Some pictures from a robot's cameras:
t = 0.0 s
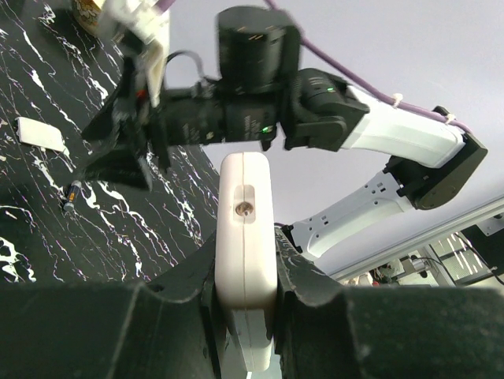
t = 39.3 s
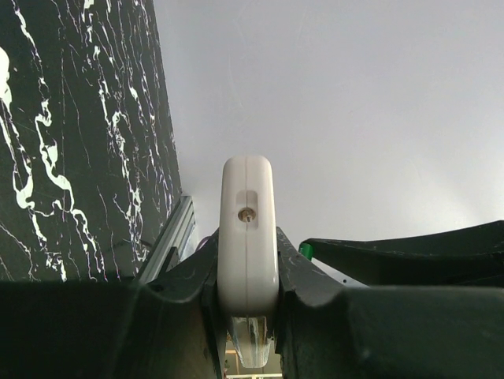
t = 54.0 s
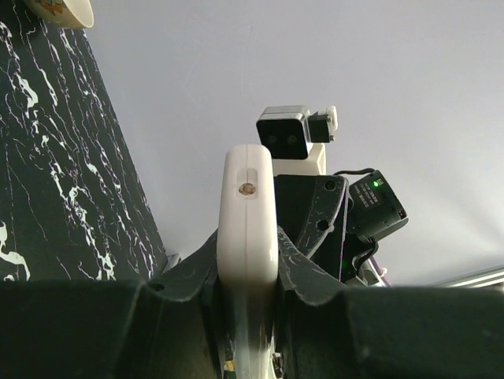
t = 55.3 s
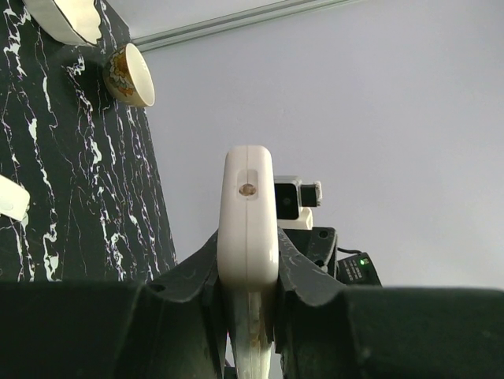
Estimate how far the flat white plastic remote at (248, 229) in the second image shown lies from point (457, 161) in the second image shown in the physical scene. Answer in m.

0.832

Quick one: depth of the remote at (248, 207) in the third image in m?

0.090

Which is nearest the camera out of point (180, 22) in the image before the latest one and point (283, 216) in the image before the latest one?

point (283, 216) in the image before the latest one

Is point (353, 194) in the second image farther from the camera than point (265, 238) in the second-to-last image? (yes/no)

Yes.

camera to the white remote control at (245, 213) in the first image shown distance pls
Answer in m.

0.088

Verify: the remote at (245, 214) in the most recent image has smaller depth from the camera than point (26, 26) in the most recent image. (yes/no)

Yes.

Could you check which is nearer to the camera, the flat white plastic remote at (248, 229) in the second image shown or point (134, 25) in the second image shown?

flat white plastic remote at (248, 229) in the second image shown

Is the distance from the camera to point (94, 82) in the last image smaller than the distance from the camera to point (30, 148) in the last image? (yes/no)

No.

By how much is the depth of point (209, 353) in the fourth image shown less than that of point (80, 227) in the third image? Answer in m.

0.346

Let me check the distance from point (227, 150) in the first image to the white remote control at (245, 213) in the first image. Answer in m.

0.773

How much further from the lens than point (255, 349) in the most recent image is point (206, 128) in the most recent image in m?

0.700

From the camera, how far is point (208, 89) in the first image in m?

0.293

